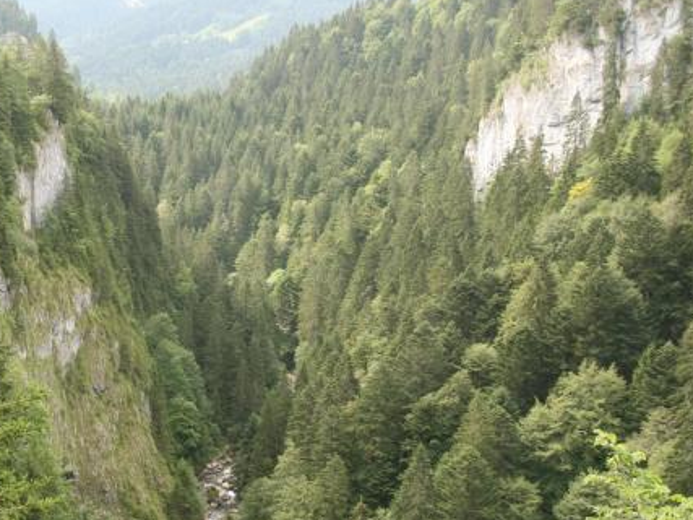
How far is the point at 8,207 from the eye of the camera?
52201mm

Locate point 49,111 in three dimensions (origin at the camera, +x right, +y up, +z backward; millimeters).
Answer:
(-24534, 12333, -71382)

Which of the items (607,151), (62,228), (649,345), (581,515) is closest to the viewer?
(581,515)

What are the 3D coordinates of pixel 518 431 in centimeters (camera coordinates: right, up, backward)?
(921, -932, -5036)

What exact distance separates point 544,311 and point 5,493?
4713cm

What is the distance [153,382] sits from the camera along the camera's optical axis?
72549 mm

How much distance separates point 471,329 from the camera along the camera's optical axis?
221ft

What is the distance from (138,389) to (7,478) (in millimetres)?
52671

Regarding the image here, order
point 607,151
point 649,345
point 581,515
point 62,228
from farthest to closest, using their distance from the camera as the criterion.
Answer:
point 607,151 > point 62,228 > point 649,345 > point 581,515

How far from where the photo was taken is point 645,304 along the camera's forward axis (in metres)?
57.9

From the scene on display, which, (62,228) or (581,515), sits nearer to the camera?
(581,515)

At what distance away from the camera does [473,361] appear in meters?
59.7

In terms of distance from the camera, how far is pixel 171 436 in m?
73.9

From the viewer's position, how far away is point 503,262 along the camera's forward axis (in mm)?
74418

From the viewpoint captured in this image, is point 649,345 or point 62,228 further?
point 62,228

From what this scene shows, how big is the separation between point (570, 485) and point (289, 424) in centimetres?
2638

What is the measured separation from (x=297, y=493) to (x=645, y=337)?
75.7 feet

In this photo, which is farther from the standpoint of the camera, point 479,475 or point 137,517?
point 137,517

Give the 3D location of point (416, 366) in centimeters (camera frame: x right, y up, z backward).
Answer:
(444, -696, -5959)

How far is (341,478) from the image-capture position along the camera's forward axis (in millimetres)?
54245

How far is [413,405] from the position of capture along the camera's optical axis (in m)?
57.0

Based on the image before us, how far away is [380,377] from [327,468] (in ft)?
24.7

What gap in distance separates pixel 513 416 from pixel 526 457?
14.9 feet
